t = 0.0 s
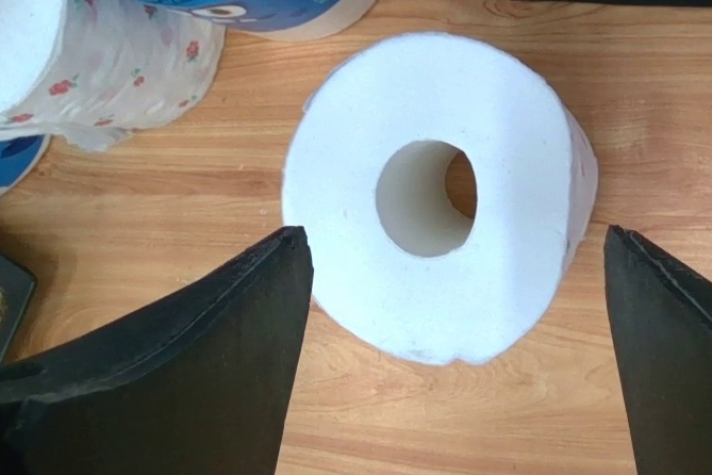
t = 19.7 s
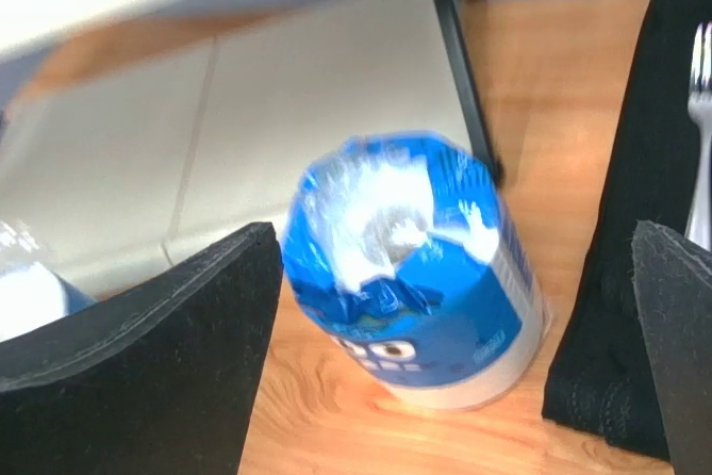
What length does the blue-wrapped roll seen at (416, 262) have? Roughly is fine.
Approx. 15cm.
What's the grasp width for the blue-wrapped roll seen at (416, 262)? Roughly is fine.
Approx. 10cm.
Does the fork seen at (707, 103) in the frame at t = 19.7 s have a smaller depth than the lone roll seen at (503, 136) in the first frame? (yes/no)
No.
